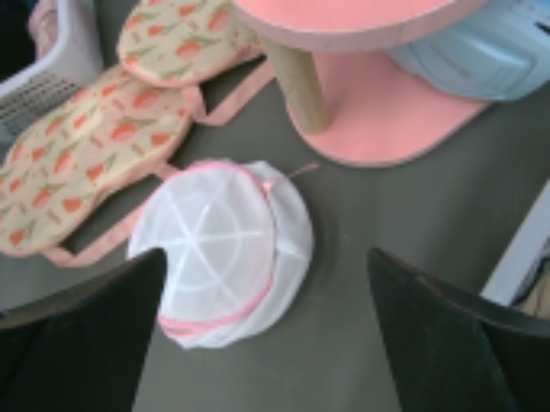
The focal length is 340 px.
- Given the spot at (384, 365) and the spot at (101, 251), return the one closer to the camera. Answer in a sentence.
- Measured from the camera, the closer of the spot at (384, 365) and the spot at (101, 251) is the spot at (384, 365).
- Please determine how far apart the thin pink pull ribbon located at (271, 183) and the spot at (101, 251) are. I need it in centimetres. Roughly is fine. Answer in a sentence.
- The distance from the thin pink pull ribbon located at (271, 183) to the spot at (101, 251) is 23 centimetres.
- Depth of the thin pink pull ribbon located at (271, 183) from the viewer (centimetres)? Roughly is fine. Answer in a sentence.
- The z-distance from the camera to the thin pink pull ribbon located at (271, 183) is 32 centimetres.
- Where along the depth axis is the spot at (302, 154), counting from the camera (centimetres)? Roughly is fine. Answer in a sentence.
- The range from the camera to the spot at (302, 154) is 36 centimetres.
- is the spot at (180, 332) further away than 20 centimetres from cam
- Yep.
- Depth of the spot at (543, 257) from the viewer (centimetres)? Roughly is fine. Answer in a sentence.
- The camera is separated from the spot at (543, 257) by 20 centimetres.
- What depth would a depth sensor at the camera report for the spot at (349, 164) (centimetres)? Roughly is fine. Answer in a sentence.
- Judging by eye, the spot at (349, 164) is 32 centimetres from the camera.
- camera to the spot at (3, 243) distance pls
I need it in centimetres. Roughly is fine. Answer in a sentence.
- Looking through the camera, the spot at (3, 243) is about 39 centimetres away.
